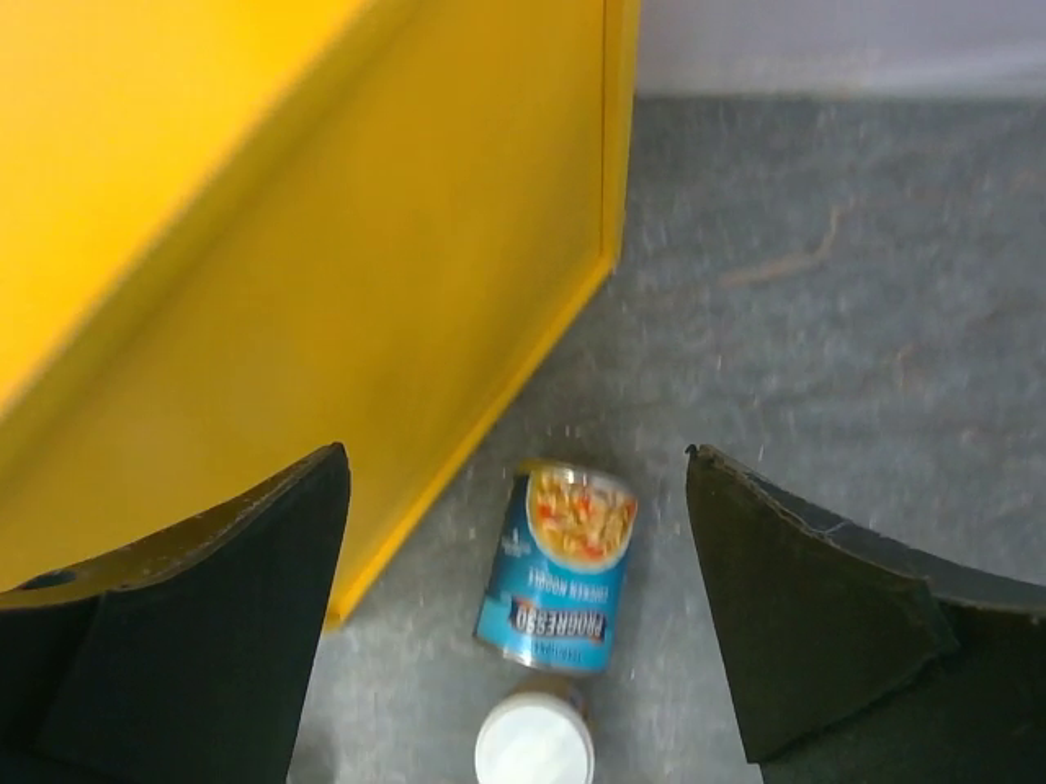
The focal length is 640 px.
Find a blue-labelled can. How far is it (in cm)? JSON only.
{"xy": [561, 559], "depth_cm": 36.5}
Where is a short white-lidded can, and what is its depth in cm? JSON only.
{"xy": [535, 739], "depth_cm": 35.1}
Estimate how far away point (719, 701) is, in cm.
41.2
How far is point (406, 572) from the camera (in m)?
0.46
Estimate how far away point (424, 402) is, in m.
0.34
